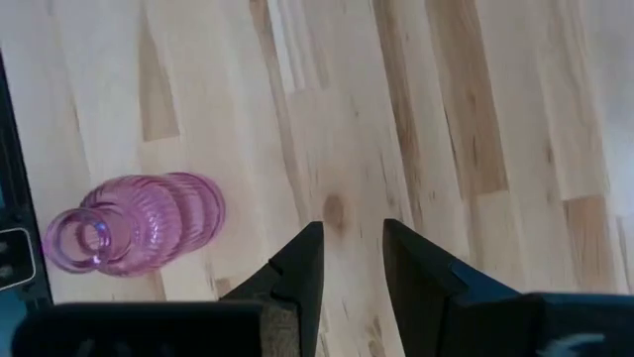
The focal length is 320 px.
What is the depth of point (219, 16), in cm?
27.4
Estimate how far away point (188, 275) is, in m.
0.276
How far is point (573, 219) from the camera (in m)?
0.279
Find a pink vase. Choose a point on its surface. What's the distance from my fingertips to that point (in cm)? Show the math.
Where the fingertips would meet: at (354, 234), depth ≈ 10.9 cm
Pink vase: at (146, 218), depth ≈ 17.5 cm
Forward = object depth - fingertip depth = 17.5 - 10.9 = 6.6 cm
Right of the fingertips ≈ -10.7 cm
Down from the fingertips ≈ 0.3 cm
Distance = √(forward² + right² + down²) = √(6.6² + (-10.7)² + 0.3²) = 12.6 cm
